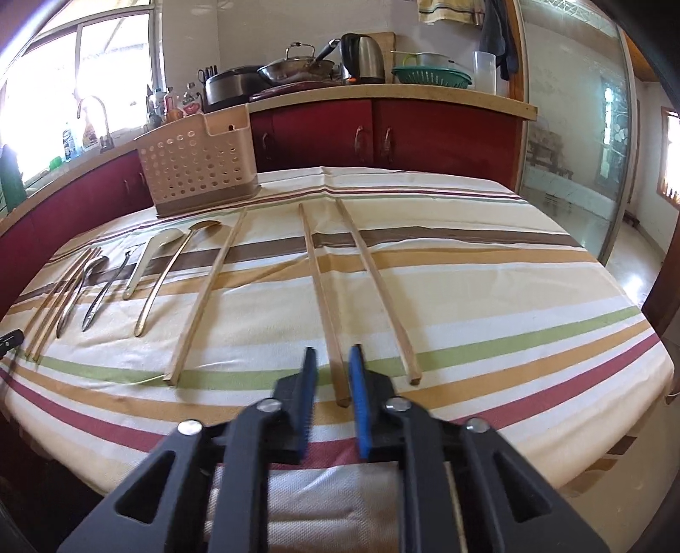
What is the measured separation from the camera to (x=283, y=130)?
27.87 inches

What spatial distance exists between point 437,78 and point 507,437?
0.964 metres

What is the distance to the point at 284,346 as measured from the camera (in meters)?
0.137

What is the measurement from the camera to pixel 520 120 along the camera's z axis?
37.8 cm

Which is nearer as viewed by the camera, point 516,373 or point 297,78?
point 516,373

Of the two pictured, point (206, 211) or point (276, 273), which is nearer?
point (276, 273)

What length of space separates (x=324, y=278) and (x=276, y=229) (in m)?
0.101

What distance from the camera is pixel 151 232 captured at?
0.302 metres

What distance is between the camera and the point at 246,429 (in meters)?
0.065

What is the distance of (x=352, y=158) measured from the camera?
65.7 cm

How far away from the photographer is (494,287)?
163 millimetres

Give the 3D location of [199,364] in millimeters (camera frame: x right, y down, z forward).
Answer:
(-74, 41, 129)

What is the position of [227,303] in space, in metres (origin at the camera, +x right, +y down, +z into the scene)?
(-0.072, 0.008, 0.169)

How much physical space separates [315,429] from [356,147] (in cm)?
68.7

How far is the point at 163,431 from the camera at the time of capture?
0.095 metres

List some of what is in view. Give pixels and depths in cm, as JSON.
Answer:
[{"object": "perforated beige utensil holder", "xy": [199, 166], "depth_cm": 30.5}]

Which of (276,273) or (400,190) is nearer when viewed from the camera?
(276,273)

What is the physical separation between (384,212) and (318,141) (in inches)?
21.54
